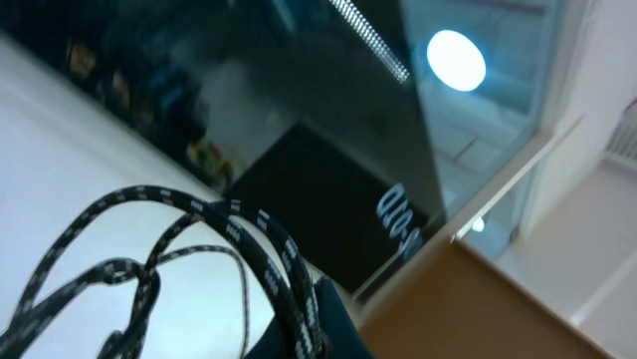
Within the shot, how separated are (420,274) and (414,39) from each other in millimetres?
749

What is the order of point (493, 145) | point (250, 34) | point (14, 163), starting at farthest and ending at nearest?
point (493, 145) → point (250, 34) → point (14, 163)

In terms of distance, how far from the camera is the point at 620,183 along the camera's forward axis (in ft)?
6.29

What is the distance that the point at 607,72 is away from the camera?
3.978 ft

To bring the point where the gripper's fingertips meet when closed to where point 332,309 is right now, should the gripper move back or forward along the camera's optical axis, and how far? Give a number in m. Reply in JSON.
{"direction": "back", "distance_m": 0.023}

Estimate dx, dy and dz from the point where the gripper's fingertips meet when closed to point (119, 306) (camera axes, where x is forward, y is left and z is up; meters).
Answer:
(0.363, 0.284, -0.147)

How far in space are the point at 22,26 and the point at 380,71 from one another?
0.58 meters

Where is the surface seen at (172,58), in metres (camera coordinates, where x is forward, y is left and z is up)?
(0.485, 0.221, 0.184)

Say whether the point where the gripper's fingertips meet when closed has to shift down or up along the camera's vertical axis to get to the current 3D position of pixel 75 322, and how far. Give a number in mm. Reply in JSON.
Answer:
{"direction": "down", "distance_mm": 157}

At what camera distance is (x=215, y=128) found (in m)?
0.57

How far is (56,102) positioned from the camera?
0.42m

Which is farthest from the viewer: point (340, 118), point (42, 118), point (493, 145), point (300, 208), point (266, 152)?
point (493, 145)

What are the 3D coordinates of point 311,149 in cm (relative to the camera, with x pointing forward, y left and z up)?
(68.3, 1.7, 6.5)

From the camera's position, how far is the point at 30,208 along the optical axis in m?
0.34

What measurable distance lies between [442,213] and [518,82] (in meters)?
0.48

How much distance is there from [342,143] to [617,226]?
6.705 ft

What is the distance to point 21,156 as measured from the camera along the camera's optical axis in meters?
0.35

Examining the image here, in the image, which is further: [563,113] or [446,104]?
[563,113]

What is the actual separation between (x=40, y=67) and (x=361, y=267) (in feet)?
2.76

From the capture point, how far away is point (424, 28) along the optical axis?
0.70m

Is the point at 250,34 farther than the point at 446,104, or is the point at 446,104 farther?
the point at 446,104

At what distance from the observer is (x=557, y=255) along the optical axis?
1.89m

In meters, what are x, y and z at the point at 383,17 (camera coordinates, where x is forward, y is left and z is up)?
(0.631, -0.127, 0.319)

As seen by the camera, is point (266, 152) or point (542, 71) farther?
point (542, 71)

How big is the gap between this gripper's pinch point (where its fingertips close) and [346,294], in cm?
95.8

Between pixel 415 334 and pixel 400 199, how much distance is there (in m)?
0.44

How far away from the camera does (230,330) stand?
2.161 ft
